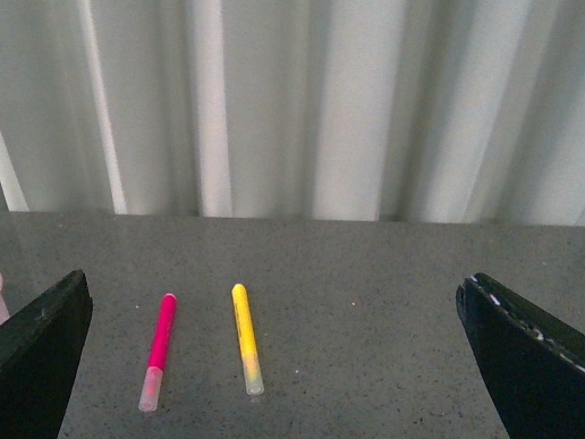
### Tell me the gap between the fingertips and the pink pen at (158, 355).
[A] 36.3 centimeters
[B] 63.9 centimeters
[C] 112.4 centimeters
[A] 36.3 centimeters

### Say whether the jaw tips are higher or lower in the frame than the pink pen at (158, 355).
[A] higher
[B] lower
[A] higher

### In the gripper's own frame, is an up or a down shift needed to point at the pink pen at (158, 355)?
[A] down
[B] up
[A] down

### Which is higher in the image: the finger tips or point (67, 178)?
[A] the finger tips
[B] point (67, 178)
[B] point (67, 178)

